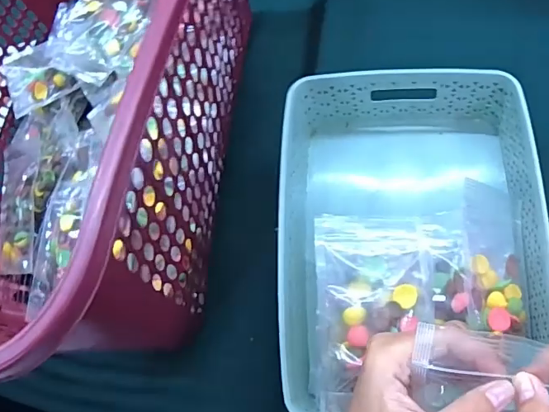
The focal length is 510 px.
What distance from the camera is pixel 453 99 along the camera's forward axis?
48.5 cm

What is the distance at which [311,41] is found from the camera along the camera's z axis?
0.61 m

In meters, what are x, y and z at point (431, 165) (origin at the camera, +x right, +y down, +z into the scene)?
(0.159, -0.042, 0.498)

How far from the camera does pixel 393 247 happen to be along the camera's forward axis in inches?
16.66

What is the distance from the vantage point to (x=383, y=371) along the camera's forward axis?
0.23 meters

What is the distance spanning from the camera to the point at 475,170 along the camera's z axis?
0.48 metres

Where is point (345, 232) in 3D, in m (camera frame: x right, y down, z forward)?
(0.060, 0.023, 0.428)

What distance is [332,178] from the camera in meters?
0.52

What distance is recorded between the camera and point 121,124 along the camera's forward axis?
0.865 ft

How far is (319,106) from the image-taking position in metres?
0.51

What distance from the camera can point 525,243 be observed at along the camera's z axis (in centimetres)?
42.7

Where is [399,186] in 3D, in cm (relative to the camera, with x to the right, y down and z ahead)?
(12.4, -1.9, 49.2)
